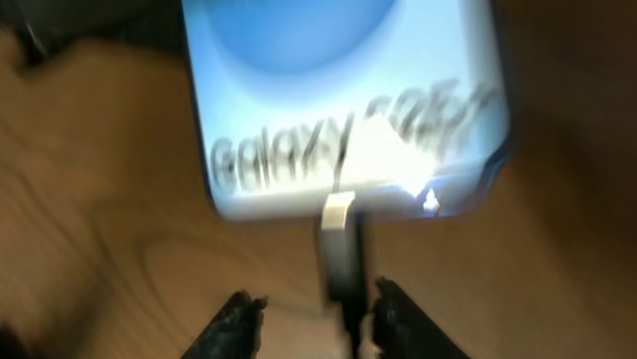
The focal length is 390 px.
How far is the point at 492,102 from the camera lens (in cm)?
7.9

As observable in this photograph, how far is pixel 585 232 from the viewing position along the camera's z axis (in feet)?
0.77

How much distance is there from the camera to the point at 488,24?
79 millimetres

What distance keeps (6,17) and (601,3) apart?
1.086 ft

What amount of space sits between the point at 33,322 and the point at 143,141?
229 mm

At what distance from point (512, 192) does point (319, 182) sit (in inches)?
8.23

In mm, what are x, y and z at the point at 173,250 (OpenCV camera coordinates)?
(-133, 65, 356)

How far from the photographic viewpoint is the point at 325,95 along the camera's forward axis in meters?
0.09

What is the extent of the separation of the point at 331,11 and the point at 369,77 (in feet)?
0.06

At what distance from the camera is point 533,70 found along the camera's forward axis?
0.900 feet

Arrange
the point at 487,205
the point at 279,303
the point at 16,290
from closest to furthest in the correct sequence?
1. the point at 487,205
2. the point at 279,303
3. the point at 16,290

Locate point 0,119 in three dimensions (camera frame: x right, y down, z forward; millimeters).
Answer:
(-482, -91, 570)

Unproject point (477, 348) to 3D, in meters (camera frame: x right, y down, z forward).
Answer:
(0.095, 0.101, 0.237)

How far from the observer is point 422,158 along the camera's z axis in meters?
0.08

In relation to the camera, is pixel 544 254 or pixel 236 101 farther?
pixel 544 254

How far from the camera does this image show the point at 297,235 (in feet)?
1.01

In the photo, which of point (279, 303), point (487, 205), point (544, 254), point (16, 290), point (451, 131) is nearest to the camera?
point (451, 131)

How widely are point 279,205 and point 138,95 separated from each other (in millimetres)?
414

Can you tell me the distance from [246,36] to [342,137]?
0.112ft

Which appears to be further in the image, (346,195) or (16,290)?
(16,290)

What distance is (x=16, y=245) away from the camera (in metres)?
0.46

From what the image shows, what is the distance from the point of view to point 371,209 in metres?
0.09

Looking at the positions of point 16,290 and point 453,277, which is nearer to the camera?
point 453,277
